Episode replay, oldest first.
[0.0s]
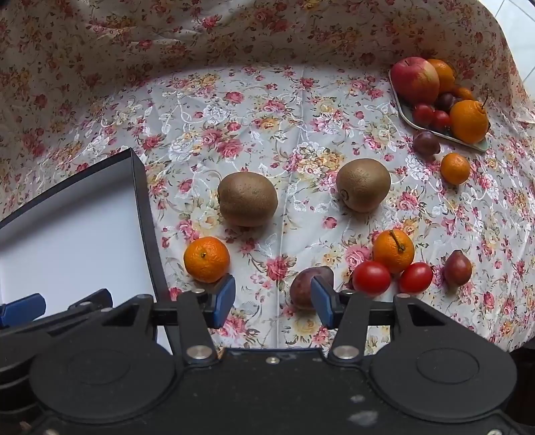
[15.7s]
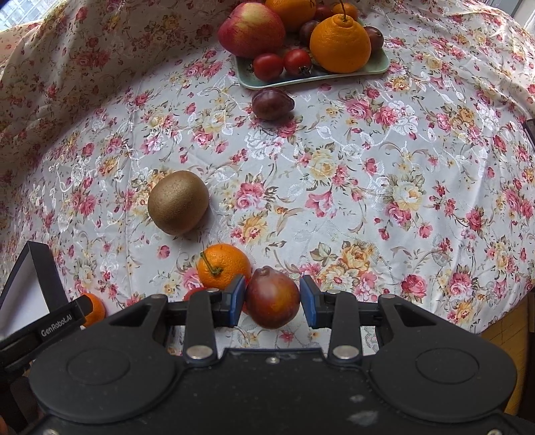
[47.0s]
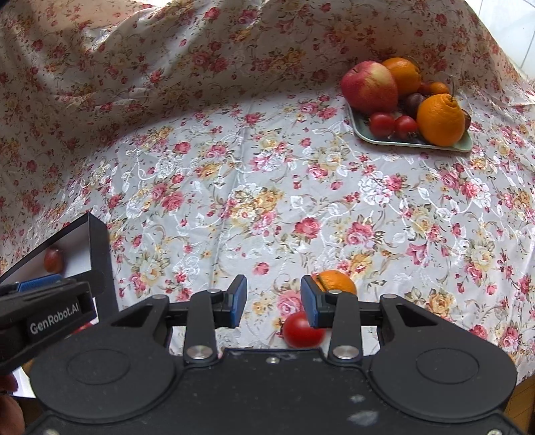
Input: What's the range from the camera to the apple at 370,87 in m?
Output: approx. 0.253m
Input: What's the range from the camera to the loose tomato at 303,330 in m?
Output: approx. 0.179m
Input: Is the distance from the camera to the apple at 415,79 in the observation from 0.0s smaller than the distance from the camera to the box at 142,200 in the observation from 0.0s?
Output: no
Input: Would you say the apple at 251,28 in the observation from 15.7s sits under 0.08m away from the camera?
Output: no
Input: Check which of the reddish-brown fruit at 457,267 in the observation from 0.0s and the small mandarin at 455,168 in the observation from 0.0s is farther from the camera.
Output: the small mandarin
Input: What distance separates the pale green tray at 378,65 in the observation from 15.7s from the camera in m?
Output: approx. 0.241m
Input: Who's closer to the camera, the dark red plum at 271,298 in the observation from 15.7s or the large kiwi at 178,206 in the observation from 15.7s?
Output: the dark red plum
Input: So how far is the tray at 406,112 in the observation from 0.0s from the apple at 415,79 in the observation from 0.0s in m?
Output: approx. 0.054m
